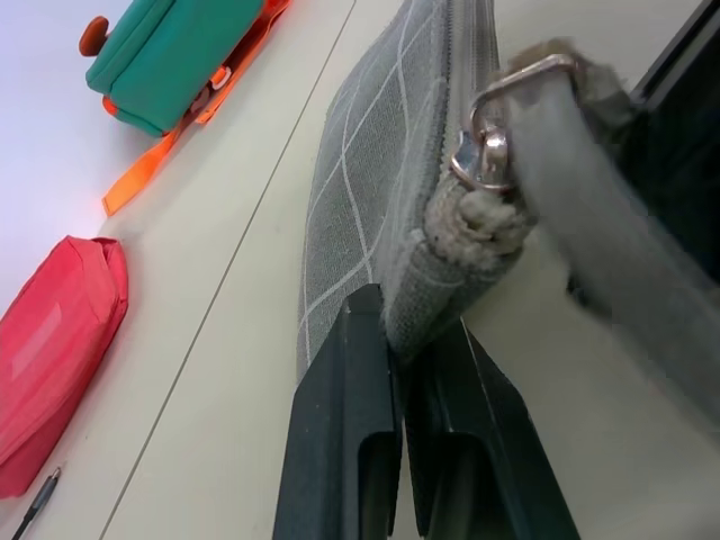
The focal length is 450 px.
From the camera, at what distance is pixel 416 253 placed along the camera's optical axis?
5.8 centimetres

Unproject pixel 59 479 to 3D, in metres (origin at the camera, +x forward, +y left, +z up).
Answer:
(0.301, 0.207, -0.143)

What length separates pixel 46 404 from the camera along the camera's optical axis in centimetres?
30.8

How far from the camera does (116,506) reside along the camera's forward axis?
0.233m

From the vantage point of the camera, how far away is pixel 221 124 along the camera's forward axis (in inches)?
17.69

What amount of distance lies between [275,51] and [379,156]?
383 millimetres

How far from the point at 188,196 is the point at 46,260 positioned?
176 millimetres

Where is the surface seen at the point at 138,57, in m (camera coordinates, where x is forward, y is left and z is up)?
(0.447, 0.225, 0.219)

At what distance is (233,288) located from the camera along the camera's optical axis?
26.1 cm

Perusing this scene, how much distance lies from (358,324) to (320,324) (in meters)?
0.056

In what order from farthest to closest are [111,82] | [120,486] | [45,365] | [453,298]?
[111,82] > [45,365] > [120,486] > [453,298]

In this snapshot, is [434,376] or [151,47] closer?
[434,376]

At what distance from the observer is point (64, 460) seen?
30.7cm

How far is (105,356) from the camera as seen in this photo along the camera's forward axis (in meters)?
0.349

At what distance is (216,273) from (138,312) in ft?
0.358

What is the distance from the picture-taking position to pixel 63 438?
327mm

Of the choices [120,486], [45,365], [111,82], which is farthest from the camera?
[111,82]

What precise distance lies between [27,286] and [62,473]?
0.226 meters

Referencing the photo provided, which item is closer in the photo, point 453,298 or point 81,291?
point 453,298

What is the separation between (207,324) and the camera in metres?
0.262

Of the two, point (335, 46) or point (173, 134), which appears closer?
point (335, 46)

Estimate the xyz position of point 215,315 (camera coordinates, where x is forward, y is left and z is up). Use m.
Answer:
(0.260, 0.085, -0.026)

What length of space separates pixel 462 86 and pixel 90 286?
38.1cm
